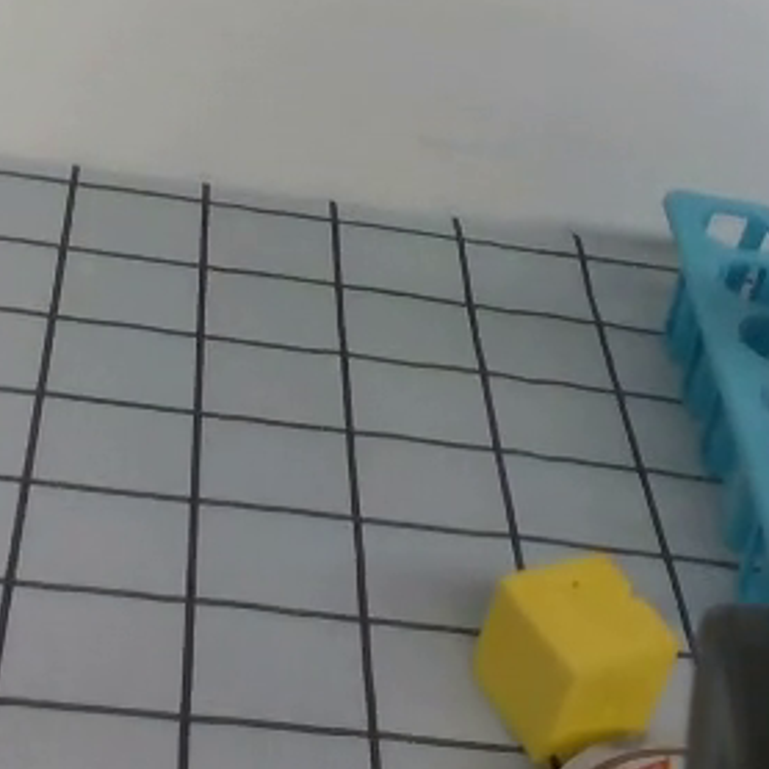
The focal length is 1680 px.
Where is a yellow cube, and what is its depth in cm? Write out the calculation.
Pixel: (573, 659)
Edge pixels: (478, 683), (668, 625)
Span in pixels = sqrt((668 - 478)^2 + (683 - 625)^2) = 199 px
True span ≈ 5.6 cm
Distance = focal length * true span / span in pixels = 1680 * 5.6 / 199 = 47.3 cm
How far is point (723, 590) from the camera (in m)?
0.537
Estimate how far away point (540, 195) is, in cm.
69.2
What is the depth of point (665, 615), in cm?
52.1
